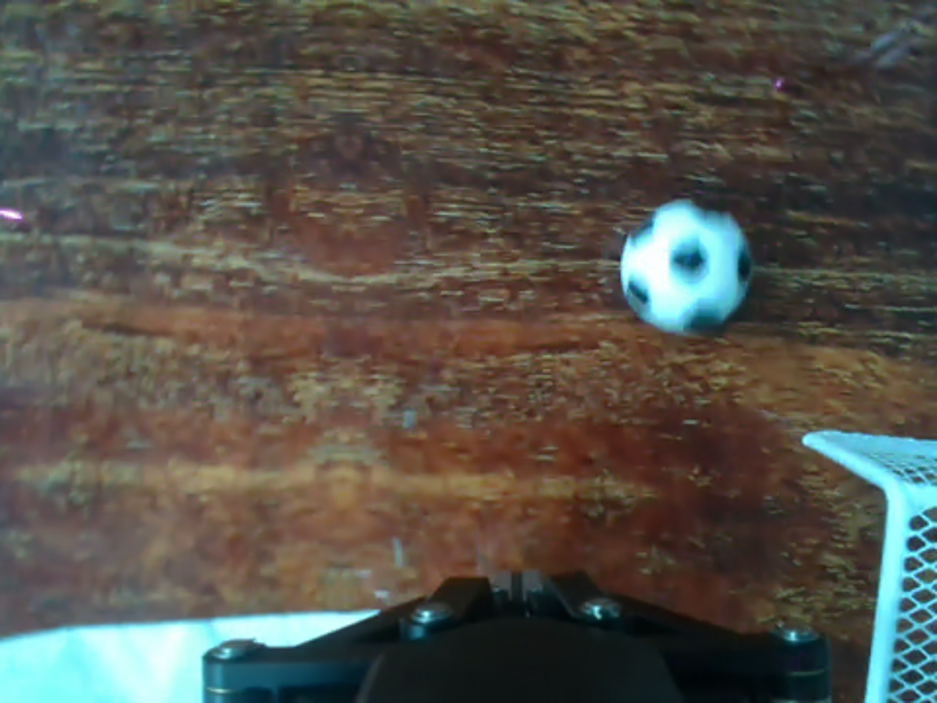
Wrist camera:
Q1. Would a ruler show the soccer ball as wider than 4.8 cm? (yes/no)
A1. no

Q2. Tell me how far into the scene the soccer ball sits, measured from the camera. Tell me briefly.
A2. In this image, the depth of the soccer ball is roughly 23.9 cm.

